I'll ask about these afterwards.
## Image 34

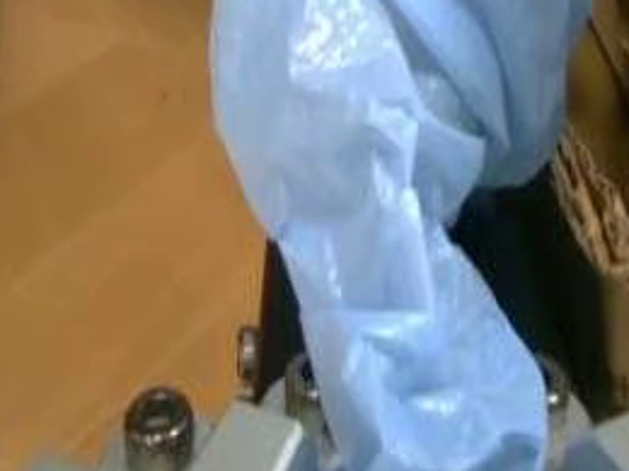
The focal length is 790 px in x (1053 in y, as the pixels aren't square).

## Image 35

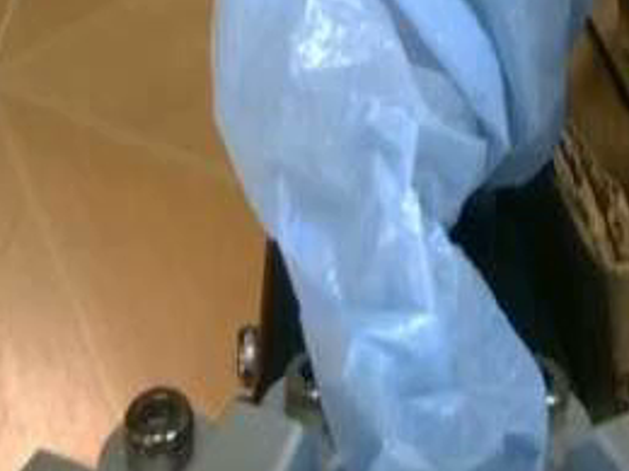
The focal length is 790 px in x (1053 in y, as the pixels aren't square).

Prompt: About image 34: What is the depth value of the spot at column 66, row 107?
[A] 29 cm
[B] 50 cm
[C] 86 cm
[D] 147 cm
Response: [C]

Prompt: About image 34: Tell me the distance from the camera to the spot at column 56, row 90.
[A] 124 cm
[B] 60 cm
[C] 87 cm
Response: [C]

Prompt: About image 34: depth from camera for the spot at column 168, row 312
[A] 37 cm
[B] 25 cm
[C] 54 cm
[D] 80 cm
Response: [D]

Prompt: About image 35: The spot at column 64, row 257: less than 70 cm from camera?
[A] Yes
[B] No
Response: [A]

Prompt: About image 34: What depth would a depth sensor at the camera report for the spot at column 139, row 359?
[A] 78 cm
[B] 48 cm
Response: [A]

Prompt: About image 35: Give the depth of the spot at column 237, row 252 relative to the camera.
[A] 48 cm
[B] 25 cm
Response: [A]

